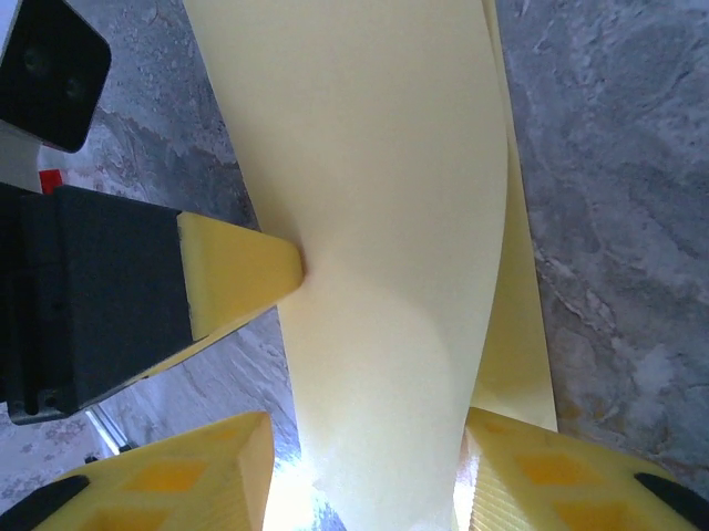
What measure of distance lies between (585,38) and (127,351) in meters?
0.12

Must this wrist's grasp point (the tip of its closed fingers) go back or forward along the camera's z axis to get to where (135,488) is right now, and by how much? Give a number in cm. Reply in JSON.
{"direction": "back", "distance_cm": 2.9}

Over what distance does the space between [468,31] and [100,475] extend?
10.1 centimetres

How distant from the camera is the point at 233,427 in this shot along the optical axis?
8.2 centimetres

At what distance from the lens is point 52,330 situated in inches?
4.63

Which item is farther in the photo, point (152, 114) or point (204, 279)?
point (152, 114)

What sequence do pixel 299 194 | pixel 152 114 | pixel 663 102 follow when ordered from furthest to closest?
pixel 152 114, pixel 299 194, pixel 663 102

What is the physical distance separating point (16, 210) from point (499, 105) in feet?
0.41

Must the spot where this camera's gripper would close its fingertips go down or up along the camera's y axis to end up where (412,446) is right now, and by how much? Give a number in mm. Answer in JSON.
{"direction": "down", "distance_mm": 19}

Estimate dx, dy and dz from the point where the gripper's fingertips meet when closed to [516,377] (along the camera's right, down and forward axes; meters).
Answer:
(0.036, -0.010, 0.005)

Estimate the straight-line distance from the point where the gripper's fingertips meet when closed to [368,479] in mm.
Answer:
70

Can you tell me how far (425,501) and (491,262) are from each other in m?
0.08

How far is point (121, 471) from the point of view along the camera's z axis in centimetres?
6.6

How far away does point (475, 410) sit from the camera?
0.285ft

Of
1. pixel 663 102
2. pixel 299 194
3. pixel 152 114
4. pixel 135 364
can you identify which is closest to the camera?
pixel 663 102

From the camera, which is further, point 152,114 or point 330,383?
point 152,114

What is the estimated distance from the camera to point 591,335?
0.08 m

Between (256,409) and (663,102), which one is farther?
(256,409)

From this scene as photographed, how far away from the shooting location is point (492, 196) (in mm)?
90

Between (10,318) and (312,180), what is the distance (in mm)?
89

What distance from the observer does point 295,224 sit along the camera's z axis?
0.14m

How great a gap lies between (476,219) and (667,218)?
35 millimetres

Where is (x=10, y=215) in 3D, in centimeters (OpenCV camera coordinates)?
(-9.1, -1.3, 11.3)

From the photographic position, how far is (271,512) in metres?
0.23

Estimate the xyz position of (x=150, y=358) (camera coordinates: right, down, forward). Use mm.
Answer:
(-54, 24, 113)

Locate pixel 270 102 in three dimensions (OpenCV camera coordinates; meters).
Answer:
(-0.026, -0.050, 0.133)

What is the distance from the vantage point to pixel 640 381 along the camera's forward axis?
7.9cm
